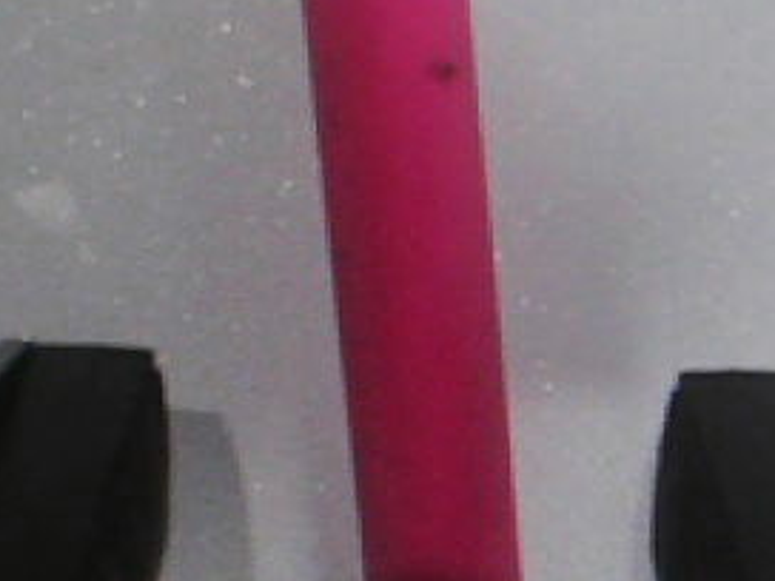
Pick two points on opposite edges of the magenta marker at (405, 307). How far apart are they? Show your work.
True size ≈ 1.5 cm
Edges: (339, 314), (498, 299)
Apparent size = √((498 - 339)² + (314 - 299)²) = 160 px
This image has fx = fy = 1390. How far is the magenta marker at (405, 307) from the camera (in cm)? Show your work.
Distance from the camera = focal length · true size / apparent size = 1390 · 1.5 / 160 = 13.0 cm
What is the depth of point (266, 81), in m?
0.138
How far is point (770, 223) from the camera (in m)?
0.143
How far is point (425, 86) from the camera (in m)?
0.124
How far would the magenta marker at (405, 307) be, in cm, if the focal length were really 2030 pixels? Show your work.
Distance from the camera = focal length · true size / apparent size = 2030 · 1.5 / 160 = 19.0 cm
